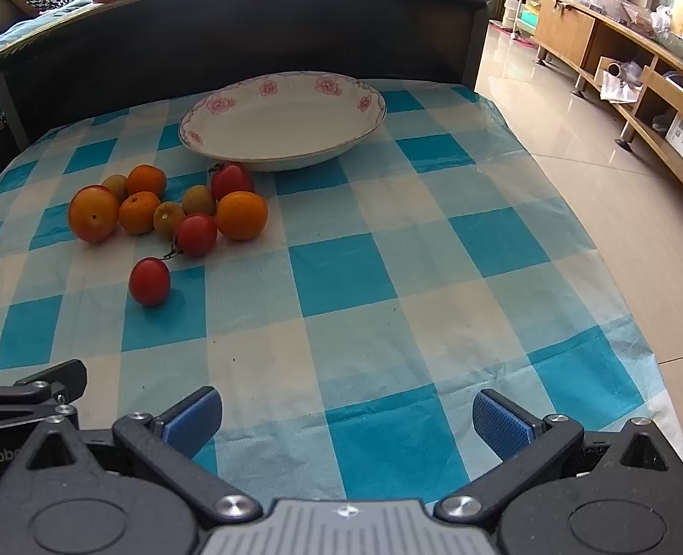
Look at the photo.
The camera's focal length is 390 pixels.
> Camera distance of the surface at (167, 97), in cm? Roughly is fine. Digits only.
41
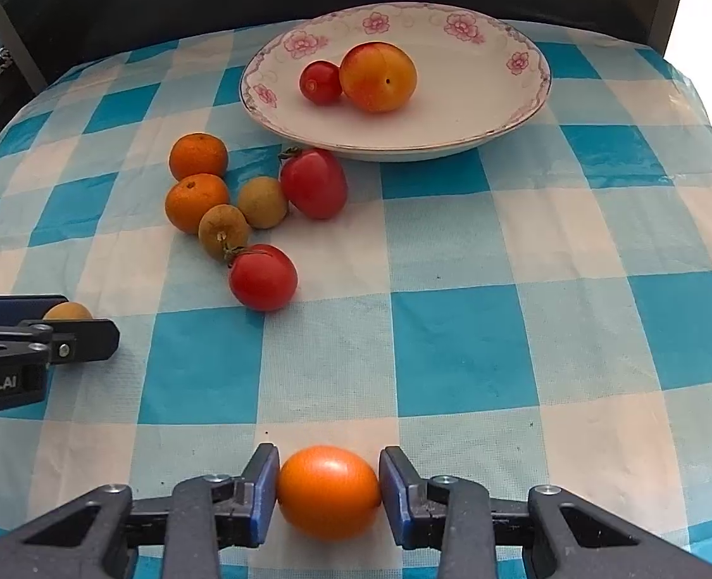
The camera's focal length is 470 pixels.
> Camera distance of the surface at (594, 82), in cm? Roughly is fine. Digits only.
28
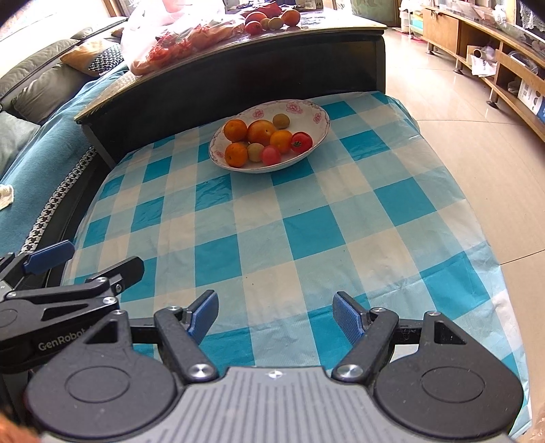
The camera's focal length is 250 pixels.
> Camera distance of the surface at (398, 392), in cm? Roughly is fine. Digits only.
5
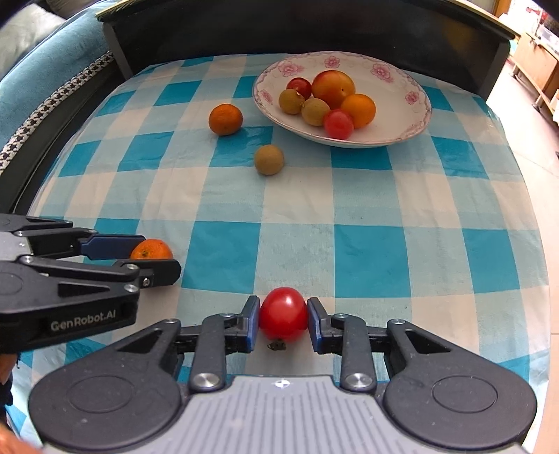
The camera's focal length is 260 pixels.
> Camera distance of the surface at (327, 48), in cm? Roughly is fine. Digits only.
29
